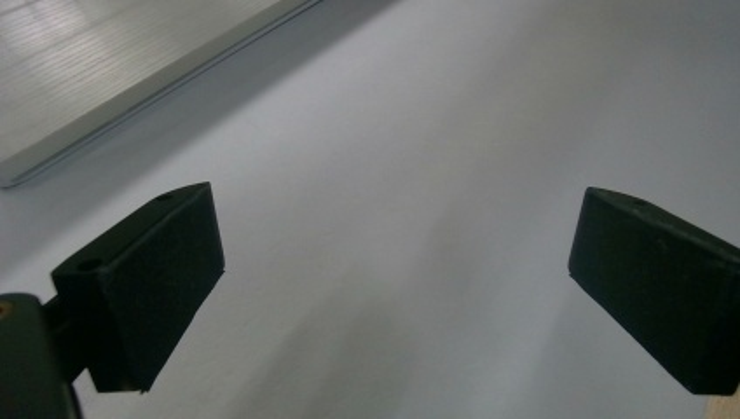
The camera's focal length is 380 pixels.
Prompt: Roughly how far is the spot at pixel (541, 358) from the spot at pixel (273, 374) in the actual scene? Tell me briefly.
Response: Best guess: 94 millimeters.

Prompt: Which one is farther, camera-wise: the spot at pixel (587, 121) or the spot at pixel (583, 390)? Answer in a sentence.
Response: That would be the spot at pixel (587, 121).

Prompt: The spot at pixel (273, 374): more than 91 millimeters from the lens or not? Answer yes or no.
Response: Yes.

Prompt: What's nearer the camera in this picture, the spot at pixel (81, 184) or the spot at pixel (541, 358)? Answer in a sentence.
Response: It's the spot at pixel (541, 358).

Prompt: Range to the spot at pixel (56, 103)? Tell me briefly.
Response: Estimated at 181 millimeters.

Prompt: If I'm looking through this camera, how far away is the spot at pixel (622, 133)? Tell me briefly.
Response: Maybe 193 millimeters.

Prompt: how far away is the spot at pixel (81, 184) from the spot at pixel (622, 133)
Answer in a sentence.
Response: It comes to 264 millimeters.

